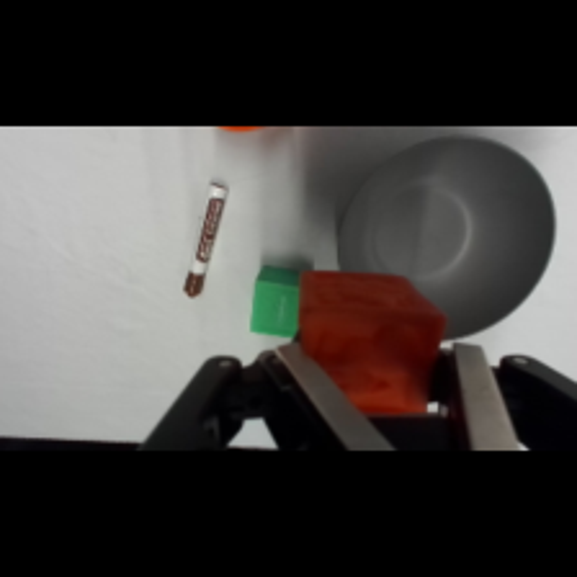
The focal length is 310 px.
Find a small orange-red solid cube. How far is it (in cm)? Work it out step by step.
Position in the image: (374, 338)
Endpoints: (302, 343), (439, 343)
Span in pixels = 439 - 302 = 137 px
Real span ≈ 4.9 cm
Depth = focal length * real span / span in pixels = 310 * 4.9 / 137 = 11.1 cm
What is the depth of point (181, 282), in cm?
35.2
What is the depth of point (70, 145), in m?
0.310
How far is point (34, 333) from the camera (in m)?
0.387
